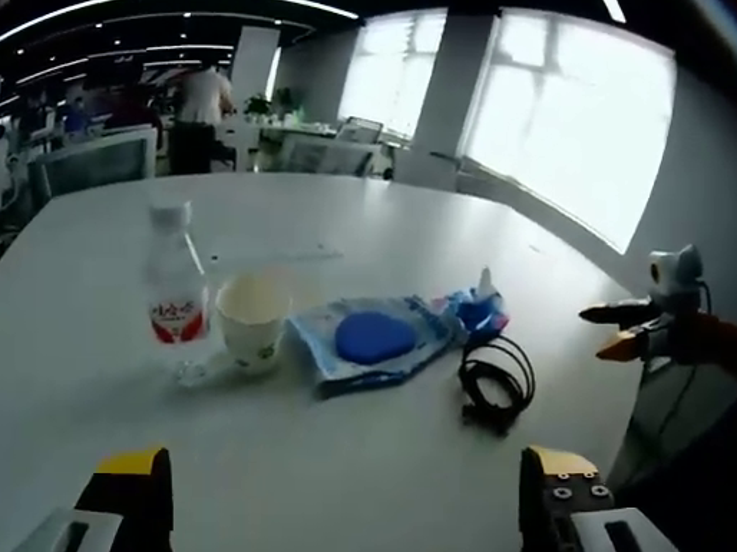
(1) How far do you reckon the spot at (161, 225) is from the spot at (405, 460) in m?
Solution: 0.288 m
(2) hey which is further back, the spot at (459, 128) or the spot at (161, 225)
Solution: the spot at (459, 128)
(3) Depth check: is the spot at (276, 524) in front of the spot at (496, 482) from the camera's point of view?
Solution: yes
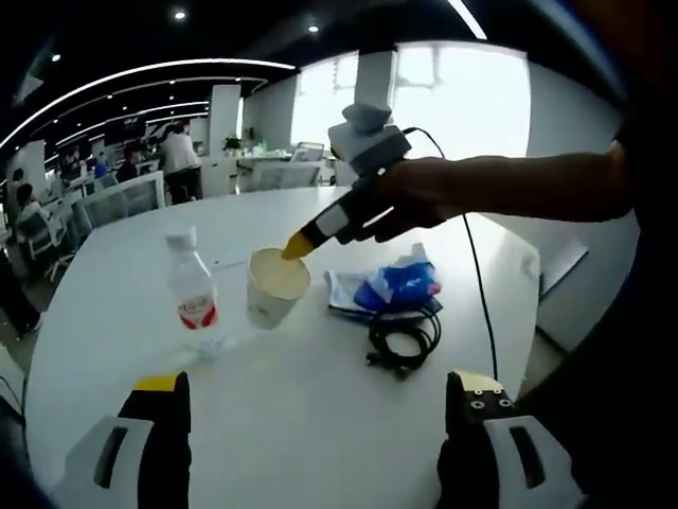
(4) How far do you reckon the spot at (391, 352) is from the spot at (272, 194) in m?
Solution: 0.832 m
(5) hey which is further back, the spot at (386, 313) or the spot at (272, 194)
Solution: the spot at (272, 194)
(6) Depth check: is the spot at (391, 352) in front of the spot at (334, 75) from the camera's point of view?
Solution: yes
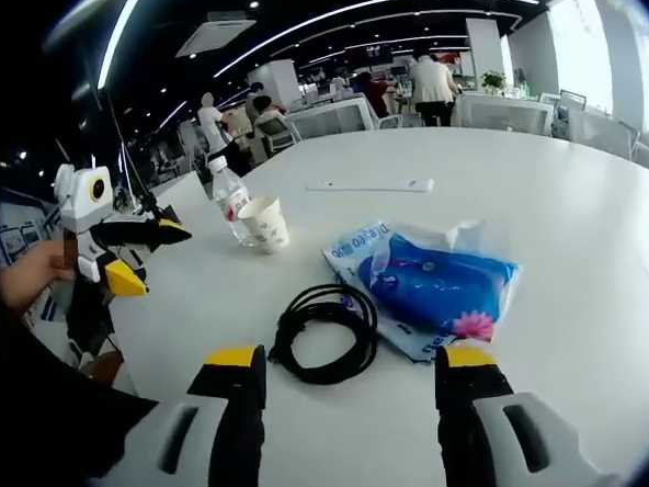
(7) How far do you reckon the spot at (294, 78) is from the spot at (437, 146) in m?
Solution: 4.784 m
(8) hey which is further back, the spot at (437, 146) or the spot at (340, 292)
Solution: the spot at (437, 146)
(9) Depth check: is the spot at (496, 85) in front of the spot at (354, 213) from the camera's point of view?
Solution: no
